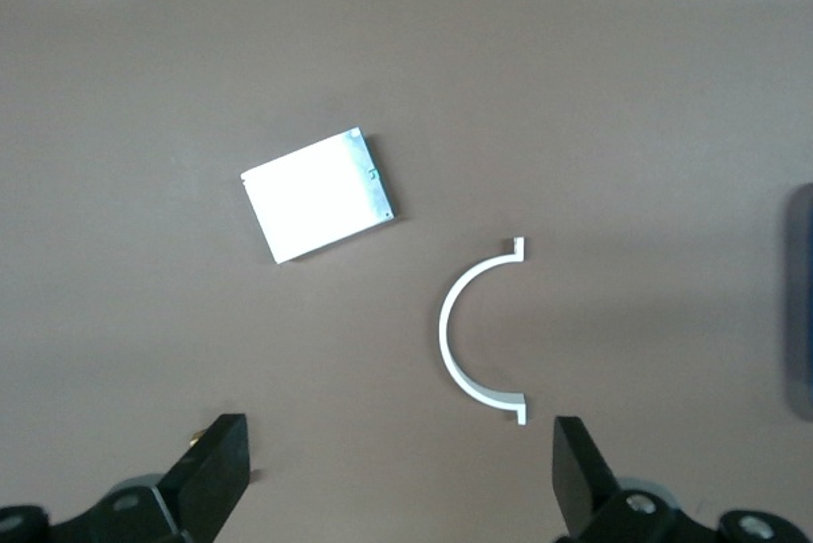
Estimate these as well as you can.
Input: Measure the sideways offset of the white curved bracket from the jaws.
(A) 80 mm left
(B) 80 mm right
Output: B
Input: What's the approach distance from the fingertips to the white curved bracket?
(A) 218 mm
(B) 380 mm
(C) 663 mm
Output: B
